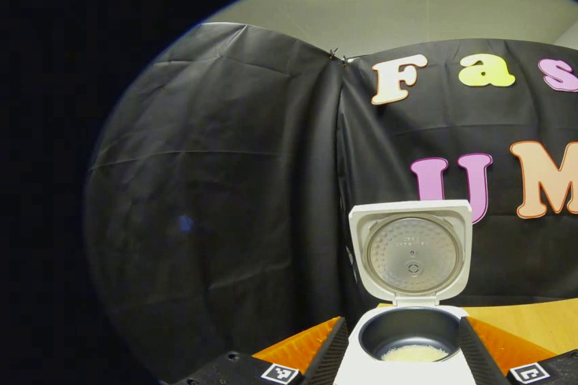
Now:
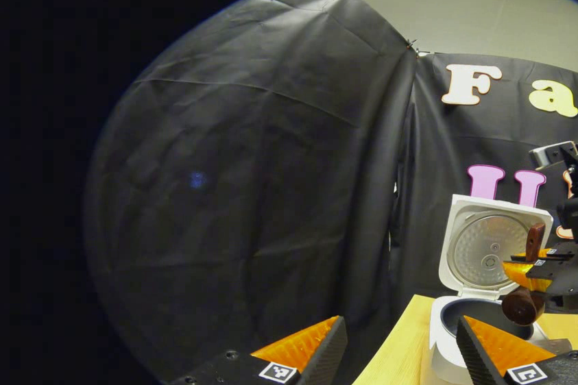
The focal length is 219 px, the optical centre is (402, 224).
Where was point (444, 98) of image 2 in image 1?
[374, 99]
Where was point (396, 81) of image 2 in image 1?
[320, 96]
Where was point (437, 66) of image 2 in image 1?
[363, 68]
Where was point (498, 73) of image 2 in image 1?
[423, 60]
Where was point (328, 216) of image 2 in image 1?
[267, 244]
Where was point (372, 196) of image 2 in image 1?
[314, 216]
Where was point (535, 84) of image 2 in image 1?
[463, 62]
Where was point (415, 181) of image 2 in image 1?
[356, 192]
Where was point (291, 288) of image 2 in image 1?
[249, 313]
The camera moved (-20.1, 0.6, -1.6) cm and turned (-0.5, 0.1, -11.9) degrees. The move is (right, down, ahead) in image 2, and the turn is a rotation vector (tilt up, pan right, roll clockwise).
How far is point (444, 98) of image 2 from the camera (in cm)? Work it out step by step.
In image 1: (374, 99)
Lens distortion: too large to triangulate
Depth by eye ≈ 90.2 cm
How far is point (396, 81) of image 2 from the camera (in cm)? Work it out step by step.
In image 1: (320, 96)
Lens distortion: too large to triangulate
Depth by eye ≈ 78.8 cm
